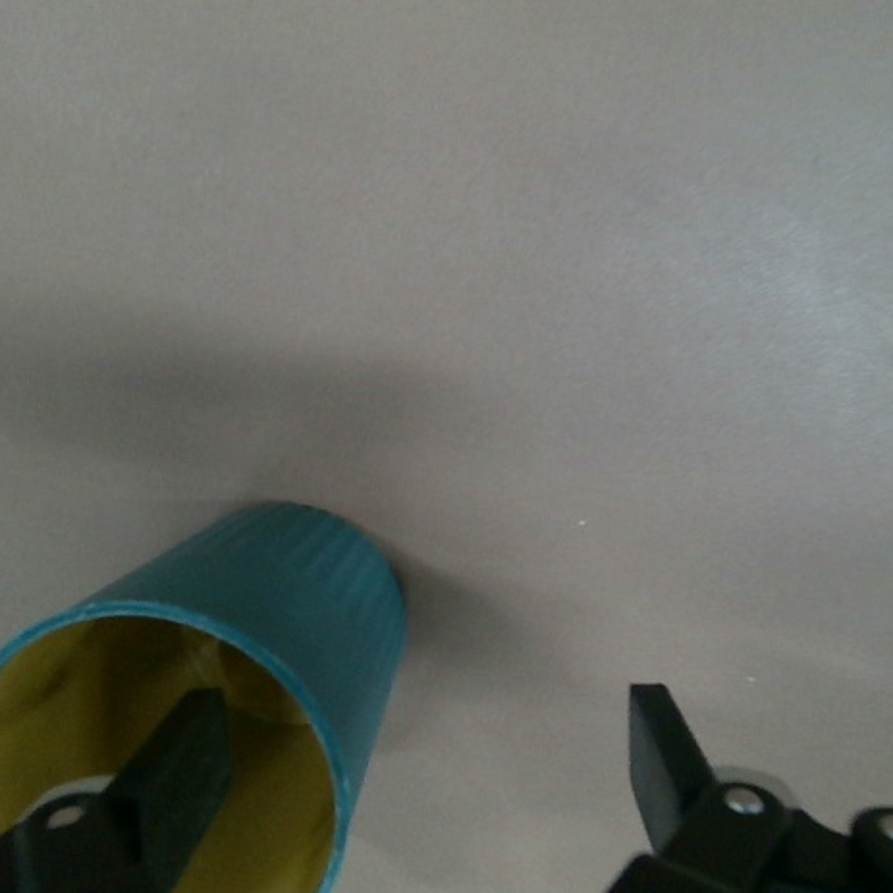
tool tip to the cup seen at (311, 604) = 3.5 cm
